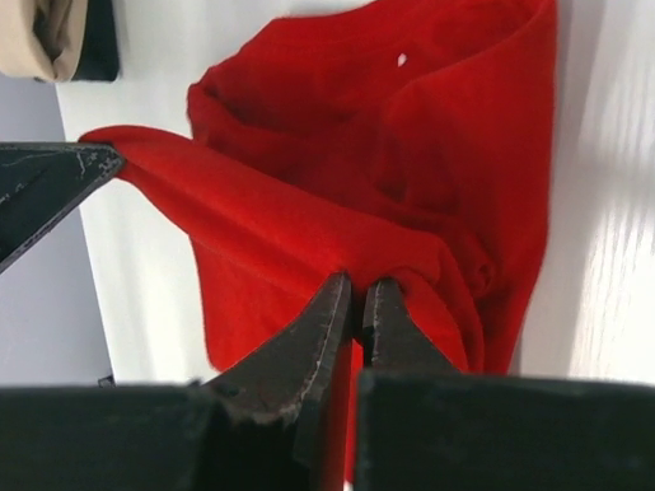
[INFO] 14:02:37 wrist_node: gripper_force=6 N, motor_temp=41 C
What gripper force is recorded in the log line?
The recorded gripper force is 6 N.
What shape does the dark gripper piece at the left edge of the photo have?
It is wedge-shaped, narrowing to a blunt tip.
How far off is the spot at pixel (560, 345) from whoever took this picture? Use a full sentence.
The distance between the lens and the spot at pixel (560, 345) is 0.194 m.
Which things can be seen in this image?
Red cloth, black gripper parts, a pale surface, and a beige and dark item in the corner
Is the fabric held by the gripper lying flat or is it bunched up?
The fabric is bunched up, with visible folds and creases.
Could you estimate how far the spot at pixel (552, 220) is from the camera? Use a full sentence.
The spot at pixel (552, 220) has a depth from the camera of 0.184 m.
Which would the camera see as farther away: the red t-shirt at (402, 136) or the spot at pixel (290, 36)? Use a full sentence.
Ranking the red t-shirt at (402, 136) and the spot at pixel (290, 36) by depth, the farther comes out as the spot at pixel (290, 36).
